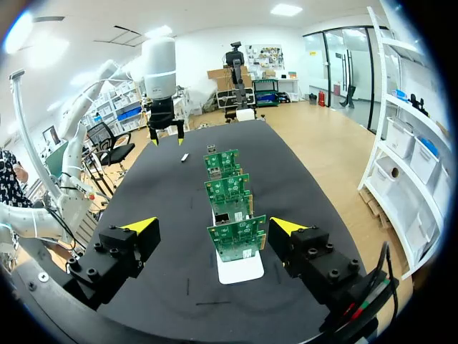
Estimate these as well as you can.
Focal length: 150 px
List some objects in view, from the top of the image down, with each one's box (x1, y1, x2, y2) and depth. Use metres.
- white pegboard: [245, 44, 284, 71], 3.227 m
- cardboard box: [208, 65, 248, 79], 3.176 m
- cardboard box: [215, 74, 252, 91], 3.285 m
- red fire extinguisher: [318, 91, 325, 107], 3.168 m
- small white object: [236, 109, 255, 121], 2.429 m
- black office chair: [87, 122, 135, 180], 1.604 m
- green circuit board: [204, 150, 242, 180], 0.287 m
- green circuit board: [205, 174, 250, 206], 0.226 m
- green circuit board: [208, 215, 267, 262], 0.177 m
- small white object: [215, 251, 264, 285], 0.221 m

